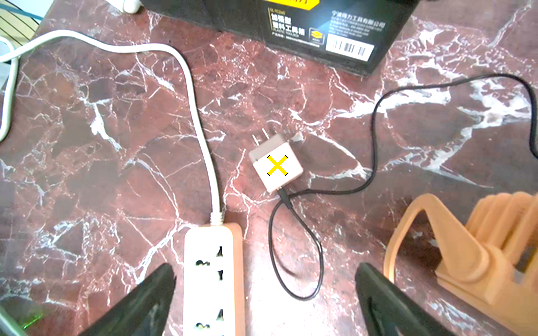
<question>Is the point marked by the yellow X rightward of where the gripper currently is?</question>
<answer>yes</answer>
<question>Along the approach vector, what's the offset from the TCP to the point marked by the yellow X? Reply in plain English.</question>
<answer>The point marked by the yellow X lies ahead of the gripper tips, along the gripper axis, by 4.2 inches.</answer>
